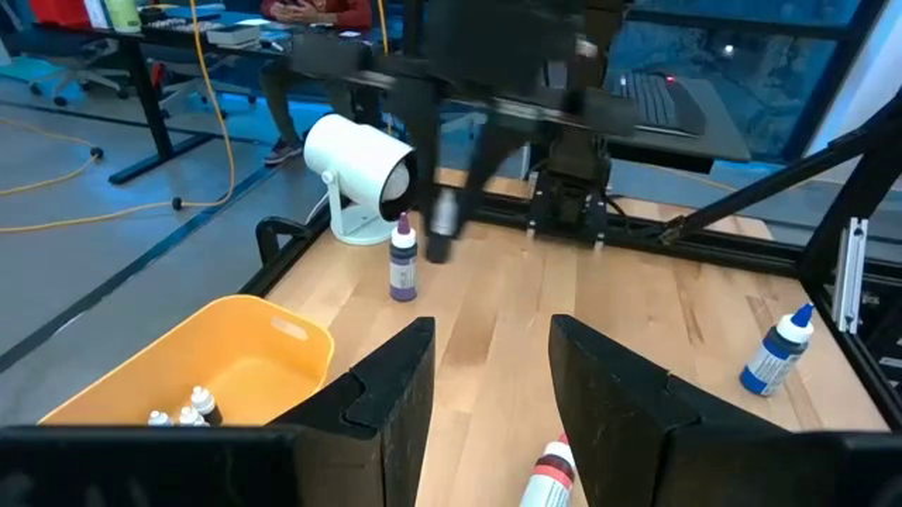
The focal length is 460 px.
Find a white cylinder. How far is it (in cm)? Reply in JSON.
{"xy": [353, 149], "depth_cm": 62.6}
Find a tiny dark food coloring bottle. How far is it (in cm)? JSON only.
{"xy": [402, 275], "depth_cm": 57.2}
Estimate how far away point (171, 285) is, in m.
1.909
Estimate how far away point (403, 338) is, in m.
0.090
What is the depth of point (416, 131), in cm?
25.1
